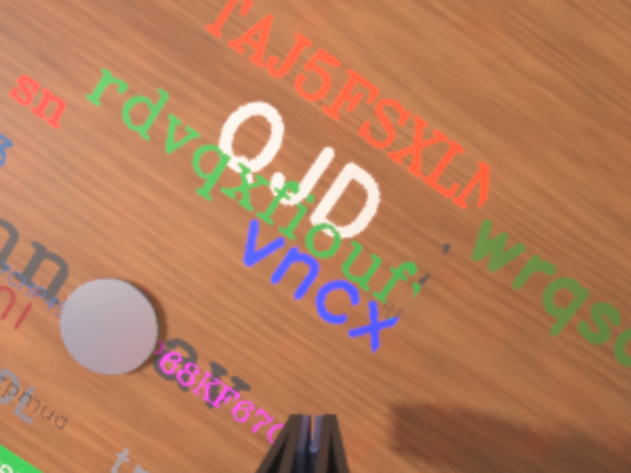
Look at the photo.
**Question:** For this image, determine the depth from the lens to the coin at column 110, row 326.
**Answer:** ~0.138 m.

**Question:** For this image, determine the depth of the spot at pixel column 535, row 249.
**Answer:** ~0.128 m.

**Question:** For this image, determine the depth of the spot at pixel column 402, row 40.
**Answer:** ~0.125 m.

